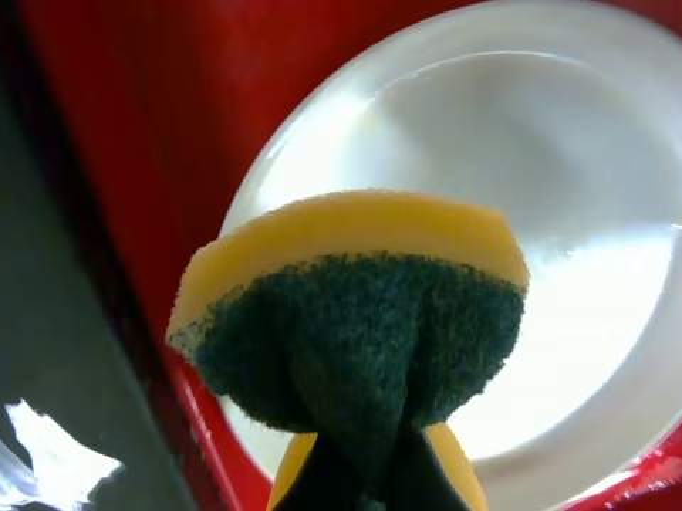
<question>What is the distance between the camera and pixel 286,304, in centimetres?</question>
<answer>Its depth is about 7.0 centimetres.</answer>
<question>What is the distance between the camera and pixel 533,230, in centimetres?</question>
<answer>Its depth is about 15.7 centimetres.</answer>
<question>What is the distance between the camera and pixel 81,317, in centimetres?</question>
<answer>Its depth is about 14.7 centimetres.</answer>
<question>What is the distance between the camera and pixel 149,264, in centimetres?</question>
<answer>Its depth is about 14.4 centimetres.</answer>
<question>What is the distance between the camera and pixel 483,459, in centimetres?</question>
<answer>Its depth is about 18.8 centimetres.</answer>
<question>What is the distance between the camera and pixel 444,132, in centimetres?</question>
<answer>Its depth is about 14.2 centimetres.</answer>
